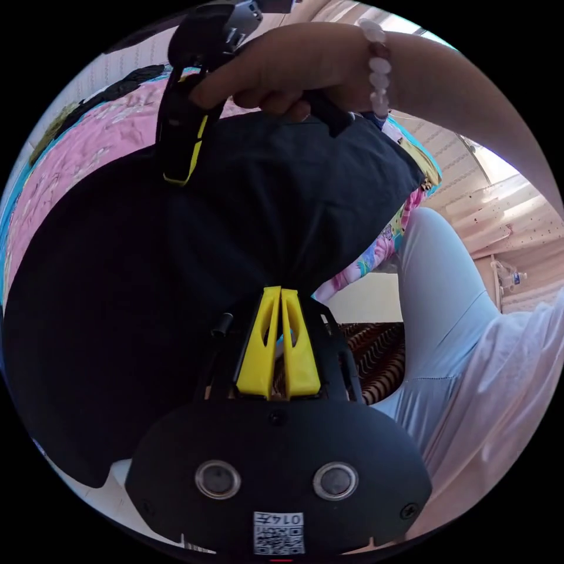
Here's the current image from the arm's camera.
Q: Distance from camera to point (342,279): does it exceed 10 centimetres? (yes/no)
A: yes
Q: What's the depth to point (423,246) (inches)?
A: approximately 11.6 inches
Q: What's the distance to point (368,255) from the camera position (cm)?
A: approximately 28.6 centimetres
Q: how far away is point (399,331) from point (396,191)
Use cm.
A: approximately 32.0 centimetres
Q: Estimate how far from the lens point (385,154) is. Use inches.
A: approximately 10.6 inches
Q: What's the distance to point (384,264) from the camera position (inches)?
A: approximately 17.6 inches
